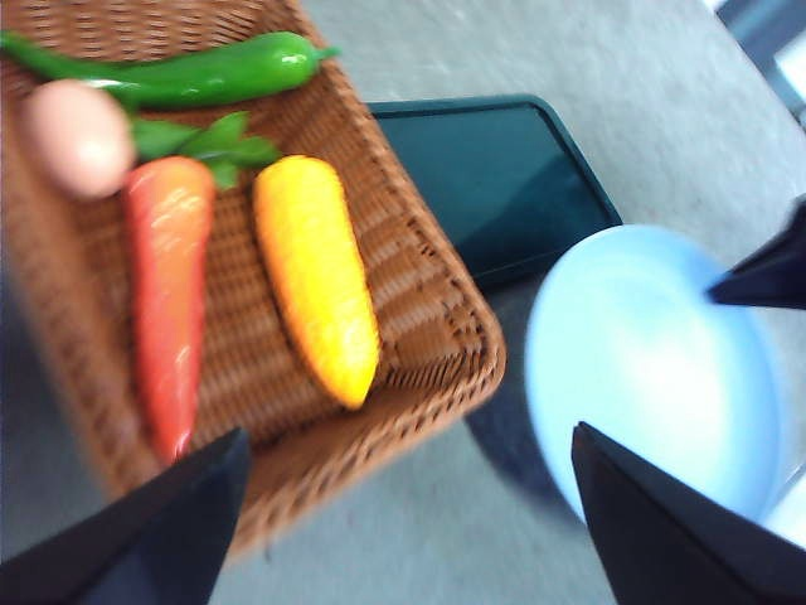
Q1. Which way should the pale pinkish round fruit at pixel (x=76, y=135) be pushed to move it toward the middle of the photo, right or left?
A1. Right.

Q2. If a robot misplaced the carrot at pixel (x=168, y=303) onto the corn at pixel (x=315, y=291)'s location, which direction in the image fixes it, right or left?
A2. Left.

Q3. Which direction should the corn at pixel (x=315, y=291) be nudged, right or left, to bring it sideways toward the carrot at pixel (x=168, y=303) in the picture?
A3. Left.

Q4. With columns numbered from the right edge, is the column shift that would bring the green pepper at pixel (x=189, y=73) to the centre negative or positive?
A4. Negative.

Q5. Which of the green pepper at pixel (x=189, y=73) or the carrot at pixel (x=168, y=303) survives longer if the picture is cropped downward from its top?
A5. The carrot.

